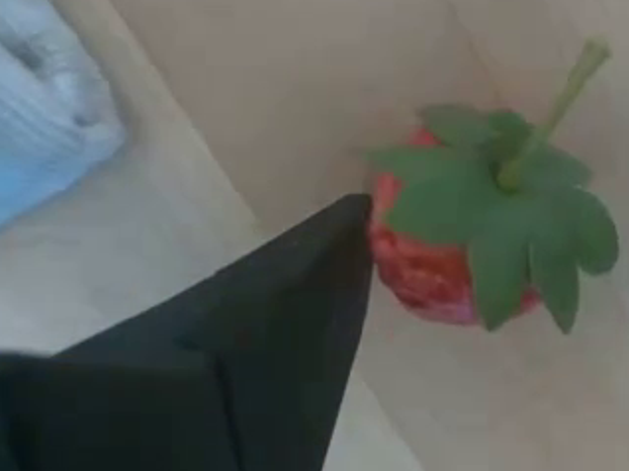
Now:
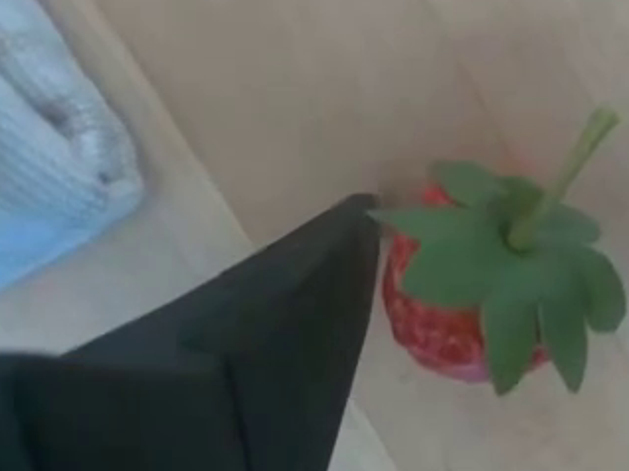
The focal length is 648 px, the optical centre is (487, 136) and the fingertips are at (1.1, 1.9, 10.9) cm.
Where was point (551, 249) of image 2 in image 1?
[541, 190]
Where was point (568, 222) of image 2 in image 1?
[559, 163]
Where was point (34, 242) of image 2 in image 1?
[8, 187]
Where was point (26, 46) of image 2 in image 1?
out of view
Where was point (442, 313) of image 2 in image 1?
[427, 252]
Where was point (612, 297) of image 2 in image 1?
[604, 239]
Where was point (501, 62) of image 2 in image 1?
[495, 9]
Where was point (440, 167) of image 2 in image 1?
[427, 111]
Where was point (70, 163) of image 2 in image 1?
[44, 105]
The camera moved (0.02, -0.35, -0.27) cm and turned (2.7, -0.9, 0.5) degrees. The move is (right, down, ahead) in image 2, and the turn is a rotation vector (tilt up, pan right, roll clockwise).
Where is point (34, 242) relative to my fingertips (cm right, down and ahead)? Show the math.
Match in image 1: (8, 187)
Lens distortion: small
With the camera's turn undone = (8, 187) rotated by (-2.7, 0.9, -0.5) degrees = (22, 221)
Shift in y = 221 − 242 = -21 px
Pixels from centre = 221 − 136 = 85 px
Depth = (focal length × move down − pixels from centre × move ahead) / shift = (648 × (-0.35) − 85 × (-0.27)) / (-21) = (-226.8 − (-22.95)) / (-21) = -203.85 / (-21) = 9.7 cm
Right of the camera = (x − centre x) × depth / focal length = (34 − 487) × 9.7 / 648 = -6.8 cm
Down from the camera = (y − centre y) × depth / focal length = (242 − 136) × 9.7 / 648 = 1.6 cm
Offset = (right, down, depth) − fingertips = (-6.8, 1.6, 9.7) − (1.1, 1.9, 10.9) = (-7.9, -0.3, -1.2) cm
Between the fingers? no
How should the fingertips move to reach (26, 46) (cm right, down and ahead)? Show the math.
Match in image 1: out of view, so can't triangulate
Depth ≈ 9.6 cm
Right of the camera ≈ -7.0 cm
Down from the camera ≈ -1.4 cm
Offset = (right, down, depth) − fingertips = (-7.0, -1.4, 9.6) − (1.1, 1.9, 10.9) = (-8.1, -3.3, -1.3) cm
Between the fingers? no
